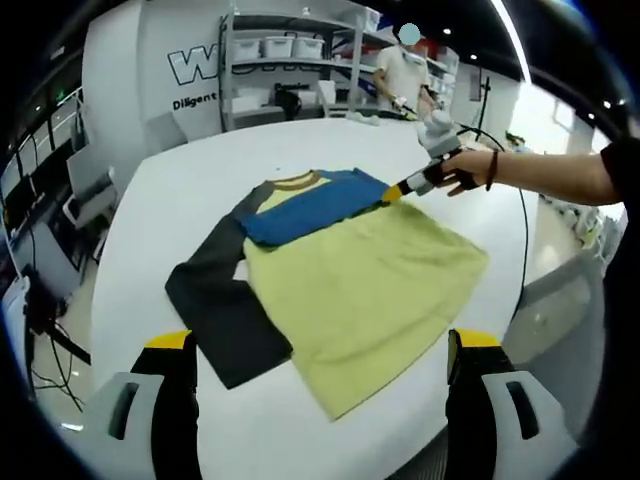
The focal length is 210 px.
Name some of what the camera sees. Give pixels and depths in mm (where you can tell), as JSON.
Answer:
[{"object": "brown collar", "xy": [295, 182], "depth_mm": 467}, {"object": "cable", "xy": [526, 231]}, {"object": "white table", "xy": [179, 190], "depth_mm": 444}, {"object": "standing person", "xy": [400, 70], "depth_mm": 1151}, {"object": "blue sleeve", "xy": [310, 205], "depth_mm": 391}, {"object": "dark grey sleeve", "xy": [225, 311], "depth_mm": 231}]

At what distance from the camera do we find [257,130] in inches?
34.21

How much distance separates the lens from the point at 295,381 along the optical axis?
7.04 inches

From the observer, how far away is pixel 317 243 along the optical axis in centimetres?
32.4

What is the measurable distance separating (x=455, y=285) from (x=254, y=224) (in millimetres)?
338

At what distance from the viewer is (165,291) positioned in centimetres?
23.8

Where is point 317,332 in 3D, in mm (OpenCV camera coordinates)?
(-8, 104, 222)

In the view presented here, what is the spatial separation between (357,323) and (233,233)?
0.241m

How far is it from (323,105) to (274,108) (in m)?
0.500

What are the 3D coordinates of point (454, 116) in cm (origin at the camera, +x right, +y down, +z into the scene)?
(309.5, -292.4, 370.6)

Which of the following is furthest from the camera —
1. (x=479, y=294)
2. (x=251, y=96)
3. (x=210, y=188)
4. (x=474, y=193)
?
(x=251, y=96)

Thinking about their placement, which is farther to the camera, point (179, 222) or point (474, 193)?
point (474, 193)

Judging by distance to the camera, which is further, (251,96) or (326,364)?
(251,96)

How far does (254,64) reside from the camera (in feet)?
6.011

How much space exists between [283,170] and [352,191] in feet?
0.655

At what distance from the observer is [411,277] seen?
0.283 meters

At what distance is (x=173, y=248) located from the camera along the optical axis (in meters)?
0.300

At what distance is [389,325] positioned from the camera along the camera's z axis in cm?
22.9
